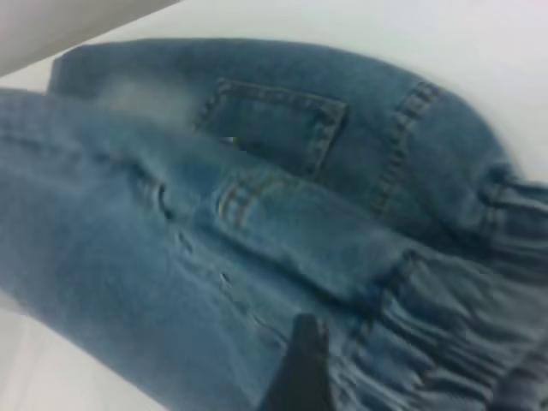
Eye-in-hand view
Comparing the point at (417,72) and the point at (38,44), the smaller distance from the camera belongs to the point at (417,72).
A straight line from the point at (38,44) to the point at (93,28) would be 116 mm long.
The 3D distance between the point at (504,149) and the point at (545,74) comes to 36 mm.
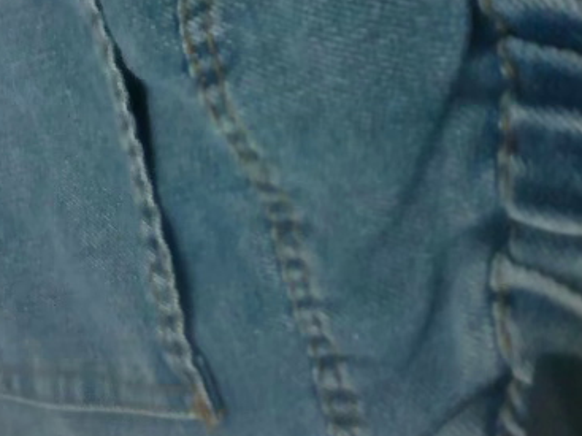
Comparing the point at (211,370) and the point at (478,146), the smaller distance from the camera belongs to the point at (478,146).
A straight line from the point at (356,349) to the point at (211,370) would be 44 mm long.
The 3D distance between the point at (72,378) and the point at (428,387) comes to 111 mm.
